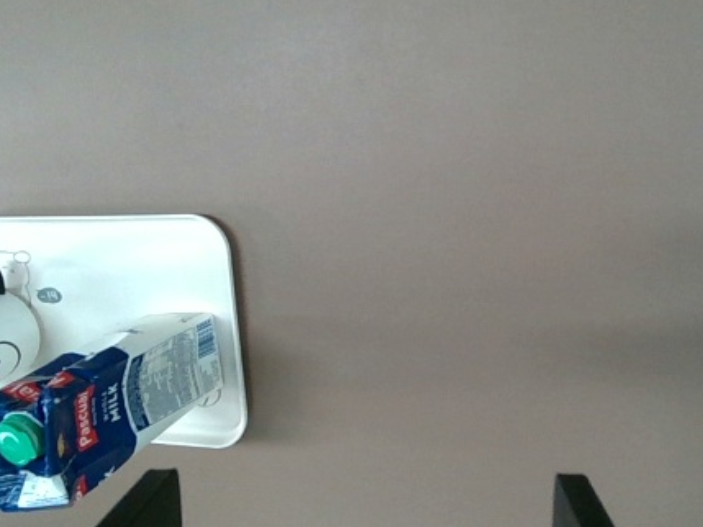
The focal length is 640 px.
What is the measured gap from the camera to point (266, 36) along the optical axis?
0.51 metres

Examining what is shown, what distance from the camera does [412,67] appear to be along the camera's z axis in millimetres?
483

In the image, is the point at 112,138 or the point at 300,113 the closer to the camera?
the point at 300,113

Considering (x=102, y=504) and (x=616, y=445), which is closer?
(x=616, y=445)

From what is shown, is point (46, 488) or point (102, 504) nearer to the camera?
point (46, 488)

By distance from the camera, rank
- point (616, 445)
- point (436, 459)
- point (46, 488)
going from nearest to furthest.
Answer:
point (46, 488) < point (616, 445) < point (436, 459)

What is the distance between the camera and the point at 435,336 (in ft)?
1.72

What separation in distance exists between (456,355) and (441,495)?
0.436 feet

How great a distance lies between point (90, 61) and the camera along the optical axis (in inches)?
22.40

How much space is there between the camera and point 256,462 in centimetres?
61.0

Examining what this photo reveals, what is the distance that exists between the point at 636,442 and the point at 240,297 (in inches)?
14.05

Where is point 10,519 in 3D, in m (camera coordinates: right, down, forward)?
(-0.369, 0.280, 0.728)

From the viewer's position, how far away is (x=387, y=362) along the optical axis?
1.785 feet

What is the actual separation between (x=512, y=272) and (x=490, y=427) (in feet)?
0.45

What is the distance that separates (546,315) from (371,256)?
0.15 meters

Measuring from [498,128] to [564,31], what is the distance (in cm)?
8.3

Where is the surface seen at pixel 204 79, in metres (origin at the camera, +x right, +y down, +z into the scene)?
(-0.121, -0.153, 0.539)

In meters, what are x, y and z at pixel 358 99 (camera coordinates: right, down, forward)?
(0.006, -0.130, 0.502)

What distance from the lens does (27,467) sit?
0.43 m

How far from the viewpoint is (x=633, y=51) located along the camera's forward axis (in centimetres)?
43.0

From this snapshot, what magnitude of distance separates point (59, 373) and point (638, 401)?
0.43m

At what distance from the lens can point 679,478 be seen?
486 millimetres

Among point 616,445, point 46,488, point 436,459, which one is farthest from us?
point 436,459
